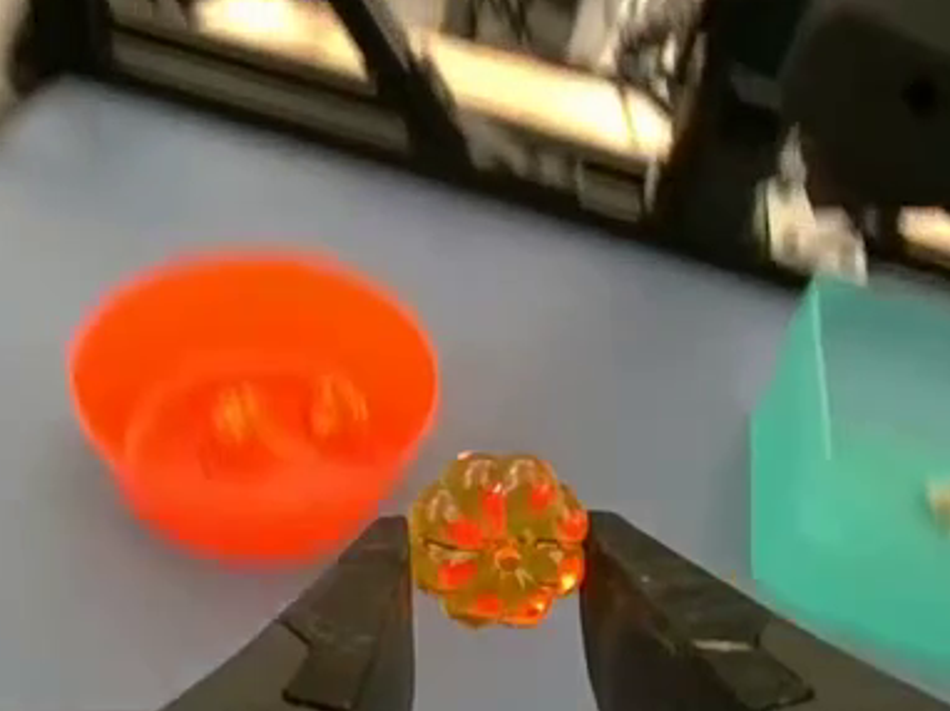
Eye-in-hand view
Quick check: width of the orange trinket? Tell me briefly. The orange trinket: about 2.1 cm.
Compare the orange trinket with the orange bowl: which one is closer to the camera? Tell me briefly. The orange trinket is nearer.
